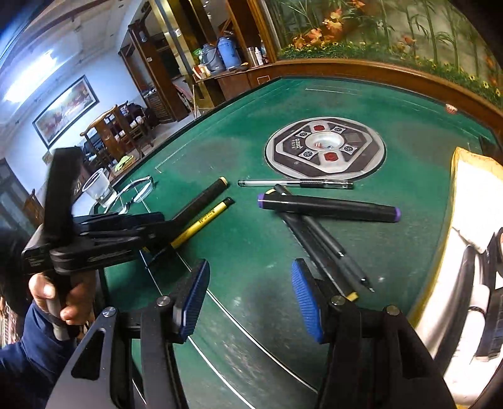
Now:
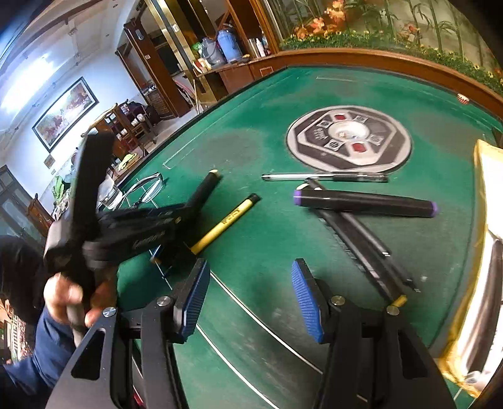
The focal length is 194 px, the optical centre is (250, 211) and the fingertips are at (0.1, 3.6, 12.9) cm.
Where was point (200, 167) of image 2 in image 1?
[188, 172]
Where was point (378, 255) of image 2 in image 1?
[333, 255]
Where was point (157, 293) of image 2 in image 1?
[142, 292]
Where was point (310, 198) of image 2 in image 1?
[273, 202]
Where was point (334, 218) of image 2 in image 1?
[294, 220]
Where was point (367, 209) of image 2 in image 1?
[328, 213]
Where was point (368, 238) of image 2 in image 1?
[325, 240]
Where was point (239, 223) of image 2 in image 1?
[213, 223]
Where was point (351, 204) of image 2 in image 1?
[311, 208]
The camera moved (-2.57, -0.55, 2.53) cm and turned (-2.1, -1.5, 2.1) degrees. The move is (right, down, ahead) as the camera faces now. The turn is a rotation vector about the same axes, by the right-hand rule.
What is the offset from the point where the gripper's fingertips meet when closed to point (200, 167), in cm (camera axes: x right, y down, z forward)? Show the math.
In image 1: (188, 172)
Lens distortion: small
Without the rotation = (188, 172) rotated by (2.1, 1.5, -2.1) degrees = (192, 167)
Shift in x = 192 - 200 = -8 px, too small to triangulate
Depth by eye ≈ 31.1 cm
Right of the camera ≈ -8.4 cm
Down from the camera ≈ -7.4 cm
From the fingertips = (right, down, depth) - fingertips = (-8.4, -7.4, 31.1) - (0.1, 3.6, 12.9) = (-8.5, -11.0, 18.2) cm
Between the fingers? no
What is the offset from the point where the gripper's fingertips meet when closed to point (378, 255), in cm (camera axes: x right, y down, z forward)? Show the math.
In image 1: (333, 255)
Lens distortion: too large to triangulate
Depth by eye ≈ 12.9 cm
Right of the camera ≈ 10.3 cm
Down from the camera ≈ 3.6 cm
From the fingertips = (right, down, depth) - fingertips = (10.3, 3.6, 12.9) - (0.1, 3.6, 12.9) = (10.2, 0.0, 0.0) cm
Between the fingers? no
